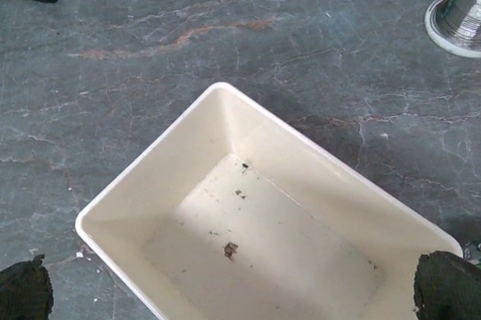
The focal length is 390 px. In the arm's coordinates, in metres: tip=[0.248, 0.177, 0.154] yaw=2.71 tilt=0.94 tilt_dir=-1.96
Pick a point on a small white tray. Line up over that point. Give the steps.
Small white tray: at (307, 305)
Spot straight below the gripper: (241, 314)
Gap right in the picture ≈ 0.039 m
Gap up in the picture ≈ 0.005 m
Picture right, in the arm's axes = (cos(yaw), sin(yaw)) = (cos(2.71), sin(2.71)) = (-0.908, 0.418)
Picture up, in the arm's axes = (-sin(yaw), cos(yaw)) = (-0.418, -0.908)
Move = gap right * picture right + gap up * picture up = 0.039 * (-0.908, 0.418) + 0.005 * (-0.418, -0.908) = (-0.038, 0.012) m
Target = tip + move = (0.248, 0.177) + (-0.038, 0.012) = (0.210, 0.189) m
Length of the move = sqrt((-0.038)^2 + 0.012^2) = 0.040 m
Lined up already (within 0.02 m)? 0.040 >= 0.02, so no
